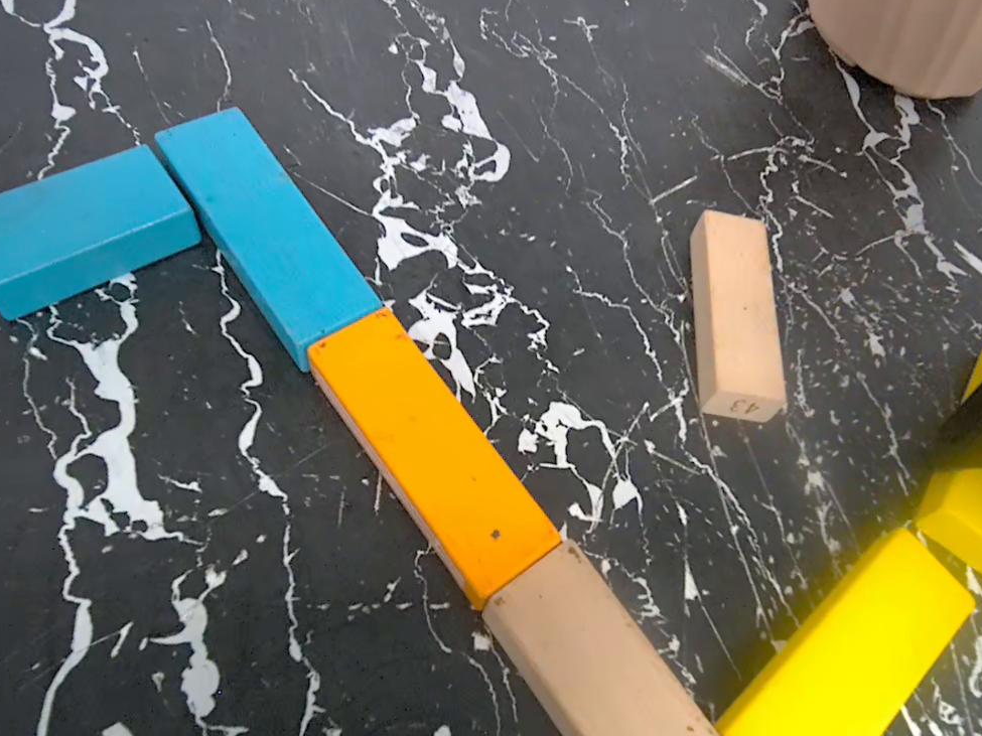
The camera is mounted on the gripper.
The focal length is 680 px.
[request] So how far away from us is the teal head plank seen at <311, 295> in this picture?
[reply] 20.4 centimeters from the camera.
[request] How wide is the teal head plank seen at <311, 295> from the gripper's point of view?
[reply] Something like 3.0 centimeters.
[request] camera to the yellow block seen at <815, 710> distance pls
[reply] It's roughly 17.8 centimeters from the lens.
